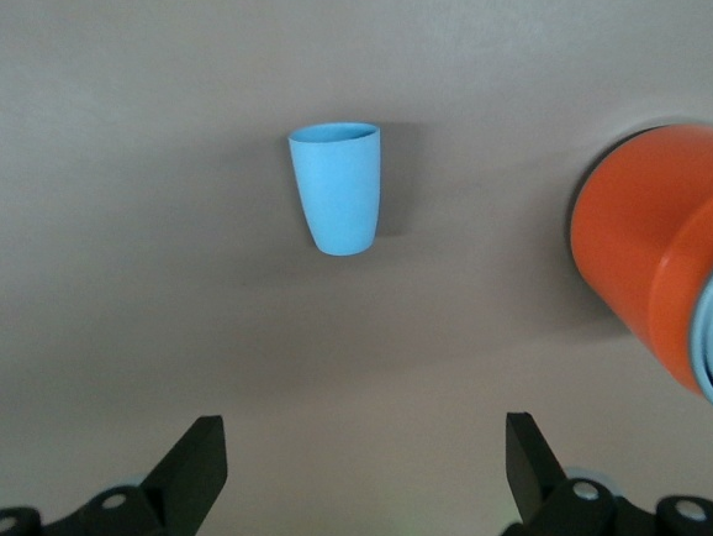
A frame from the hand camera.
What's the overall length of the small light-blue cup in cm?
11.7 cm.
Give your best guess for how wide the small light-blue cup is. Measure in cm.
6.8 cm.
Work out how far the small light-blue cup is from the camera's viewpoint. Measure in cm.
37.6 cm.
